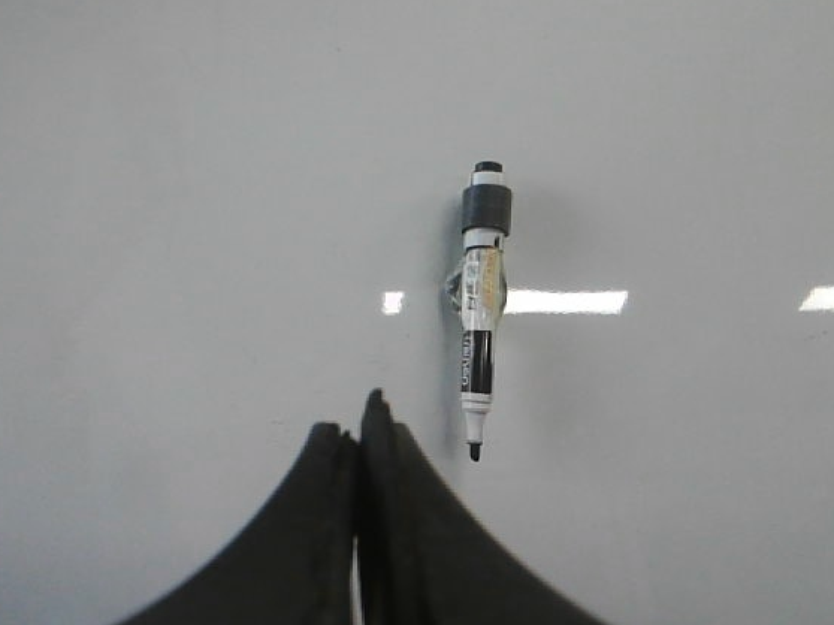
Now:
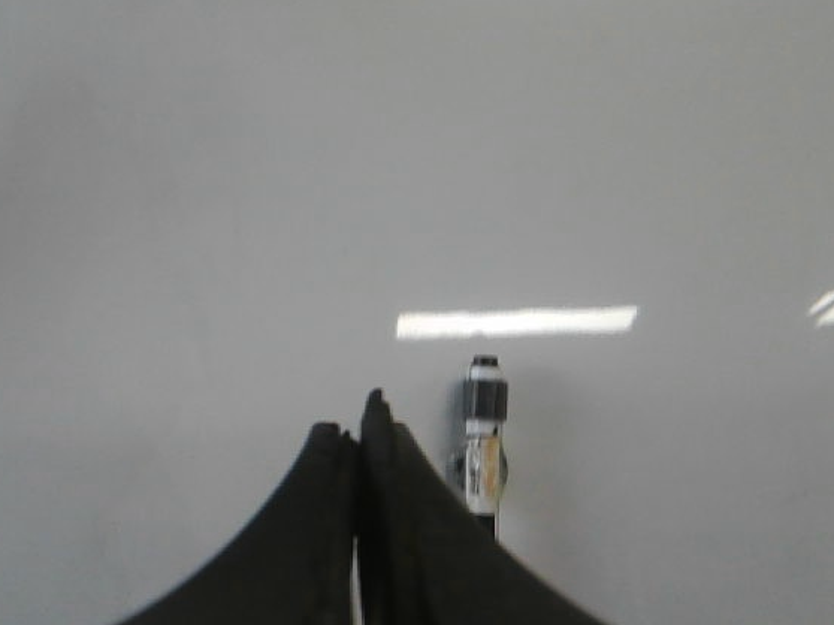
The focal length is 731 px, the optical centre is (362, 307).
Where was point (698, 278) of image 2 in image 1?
[721, 101]
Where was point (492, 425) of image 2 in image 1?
[493, 235]
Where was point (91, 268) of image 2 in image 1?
[58, 59]
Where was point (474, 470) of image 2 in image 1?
[472, 285]
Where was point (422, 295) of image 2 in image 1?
[421, 106]
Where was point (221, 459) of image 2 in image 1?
[196, 273]
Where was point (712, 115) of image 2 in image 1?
out of view
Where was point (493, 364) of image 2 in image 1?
[497, 170]
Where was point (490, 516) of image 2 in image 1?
[487, 333]
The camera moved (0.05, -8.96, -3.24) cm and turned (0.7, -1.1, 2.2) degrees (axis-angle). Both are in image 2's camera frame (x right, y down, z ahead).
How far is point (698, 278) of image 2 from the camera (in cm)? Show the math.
Same point in image 1: (721, 101)
Lens distortion: small
Without the rotation = (721, 101) rotated by (-0.7, 1.1, -2.2) degrees = (729, 95)
Parallax in y = 95 − 278 = -183 px
Pixels from centre = 95 − 307 = -212 px
Depth = (focal length × move down − pixels from centre × move ahead) ÷ parallax = (731 × (-8.96) − (-212) × (-3.24)) ÷ (-183) = (-6549.76 − 686.88) ÷ (-183) = -7236.64 ÷ (-183) = 39.5 cm
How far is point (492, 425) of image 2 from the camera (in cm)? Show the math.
Same point in image 1: (493, 235)
Lens distortion: small
Without the rotation = (493, 235) rotated by (-0.7, 1.1, -2.2) degrees = (505, 239)
Parallax in y = 239 − 425 = -186 px
Pixels from centre = 239 − 307 = -68 px
Depth = (focal length × move down − pixels from centre × move ahead) ÷ parallax = (731 × (-8.96) − (-68) × (-3.24)) ÷ (-186) = (-6549.76 − 220.32) ÷ (-186) = -6770.08 ÷ (-186) = 36.4 cm
